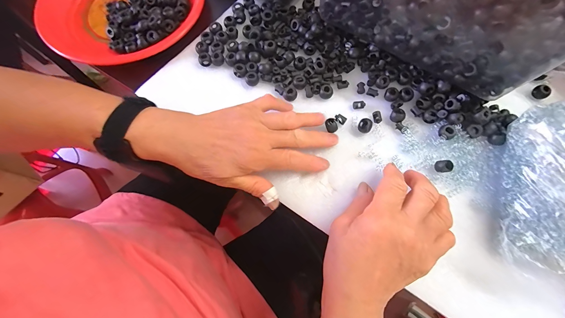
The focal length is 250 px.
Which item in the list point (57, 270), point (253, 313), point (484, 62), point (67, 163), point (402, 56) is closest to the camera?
point (57, 270)

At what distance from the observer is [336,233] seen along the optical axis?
22.3 centimetres

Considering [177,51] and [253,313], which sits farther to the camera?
[253,313]

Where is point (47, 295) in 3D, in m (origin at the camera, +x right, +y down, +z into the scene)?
(-0.171, 0.099, 0.181)

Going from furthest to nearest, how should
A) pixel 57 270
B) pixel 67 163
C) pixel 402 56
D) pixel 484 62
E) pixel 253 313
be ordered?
pixel 67 163 → pixel 253 313 → pixel 402 56 → pixel 484 62 → pixel 57 270

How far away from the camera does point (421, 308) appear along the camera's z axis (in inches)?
19.59

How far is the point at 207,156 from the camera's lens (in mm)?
241

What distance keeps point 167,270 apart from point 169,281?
16 millimetres

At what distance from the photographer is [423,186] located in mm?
223

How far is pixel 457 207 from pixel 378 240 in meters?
0.137

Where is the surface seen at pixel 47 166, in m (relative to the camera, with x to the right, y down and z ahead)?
(-0.850, 0.026, 0.900)

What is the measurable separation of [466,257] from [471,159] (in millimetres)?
110

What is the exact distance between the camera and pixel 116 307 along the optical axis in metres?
0.207

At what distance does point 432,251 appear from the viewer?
0.707ft

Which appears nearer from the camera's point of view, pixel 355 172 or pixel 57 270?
pixel 57 270

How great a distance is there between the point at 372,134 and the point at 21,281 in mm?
343

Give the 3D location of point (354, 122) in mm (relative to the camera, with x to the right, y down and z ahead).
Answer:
(89, -45, 308)

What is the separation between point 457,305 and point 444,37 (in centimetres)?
27.7

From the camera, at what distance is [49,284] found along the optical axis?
18.7 centimetres

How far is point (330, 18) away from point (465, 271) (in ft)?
1.100

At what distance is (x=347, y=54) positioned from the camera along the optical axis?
1.094 feet

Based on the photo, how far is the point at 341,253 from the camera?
0.215 meters

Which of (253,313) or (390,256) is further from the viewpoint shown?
(253,313)
